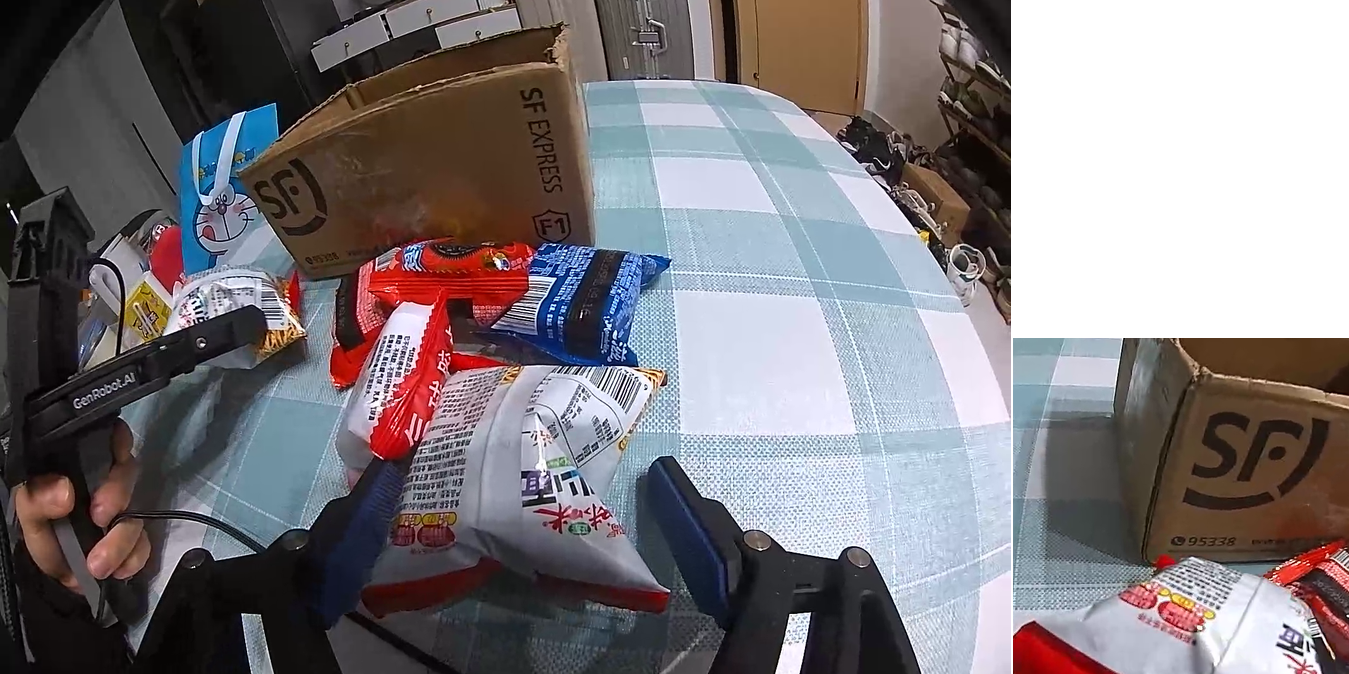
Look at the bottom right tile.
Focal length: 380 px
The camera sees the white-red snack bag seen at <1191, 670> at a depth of 74 millimeters.
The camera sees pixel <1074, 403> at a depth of 338 millimeters.
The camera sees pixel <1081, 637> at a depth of 79 millimeters.
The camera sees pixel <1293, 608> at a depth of 99 millimeters.
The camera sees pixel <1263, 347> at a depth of 313 millimeters.
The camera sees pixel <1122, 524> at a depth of 233 millimeters.
